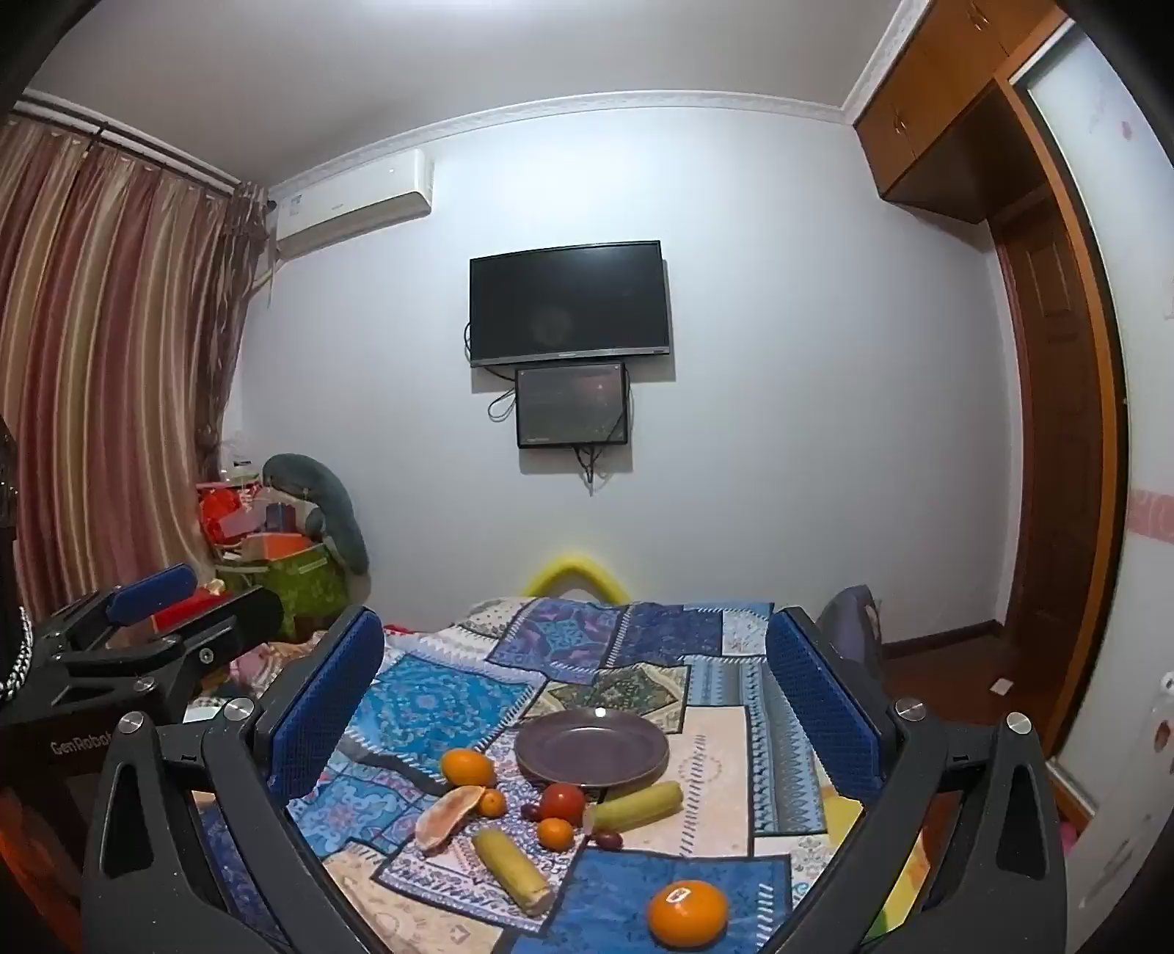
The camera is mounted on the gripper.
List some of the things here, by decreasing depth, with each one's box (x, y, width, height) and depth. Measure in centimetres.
grey plush toy: [262, 454, 107, 121]; 161.1 cm
black wall-mounted television: [469, 241, 202, 125]; 149.2 cm
white air conditioner: [277, 150, 156, 110]; 148.9 cm
purple plate: [515, 708, 154, 80]; 52.0 cm
orange fruit: [440, 749, 56, 38]; 42.7 cm
orange fruit: [478, 789, 29, 29]; 39.5 cm
red tomato: [539, 783, 47, 44]; 38.0 cm
peeled pomelo segment: [415, 786, 71, 65]; 35.7 cm
dark red grape: [593, 830, 30, 21]; 34.5 cm
orange fruit: [536, 818, 39, 34]; 34.3 cm

